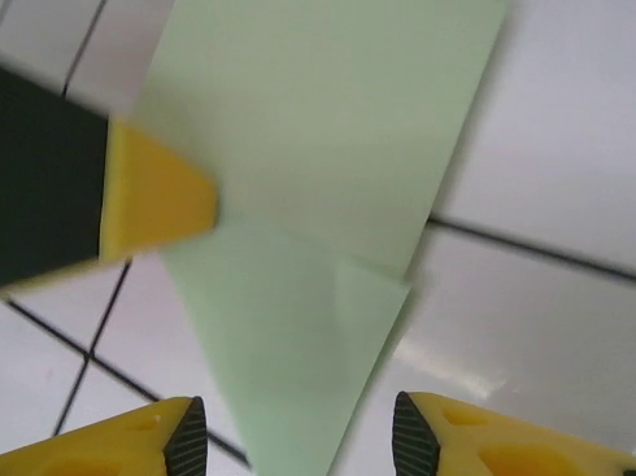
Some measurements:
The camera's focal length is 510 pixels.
the paper at 319,62 offset from fingertips = right 0.009 metres / up 0.044 metres / forward 0.136 metres
